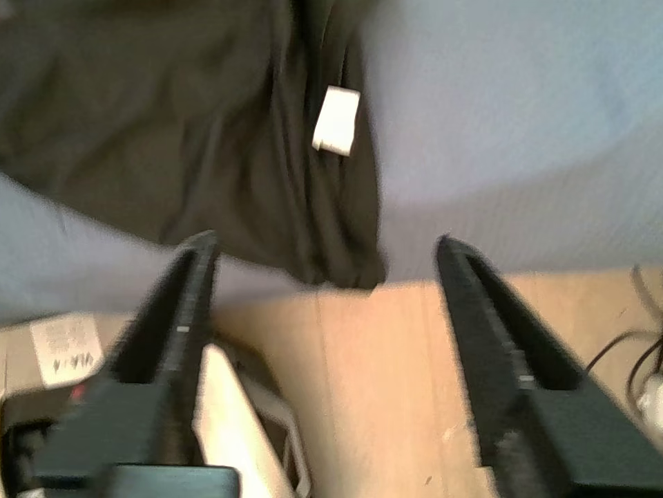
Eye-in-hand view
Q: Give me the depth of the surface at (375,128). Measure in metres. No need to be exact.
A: 0.27 metres from the camera.
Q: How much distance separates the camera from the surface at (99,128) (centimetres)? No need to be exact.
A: Around 25 centimetres.
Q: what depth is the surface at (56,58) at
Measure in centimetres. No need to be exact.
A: Looks like 24 centimetres.
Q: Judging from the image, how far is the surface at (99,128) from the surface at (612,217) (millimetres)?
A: Close to 313 millimetres.
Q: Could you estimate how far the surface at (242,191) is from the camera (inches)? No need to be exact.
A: It's 11 inches away.
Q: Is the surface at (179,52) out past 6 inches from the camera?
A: yes
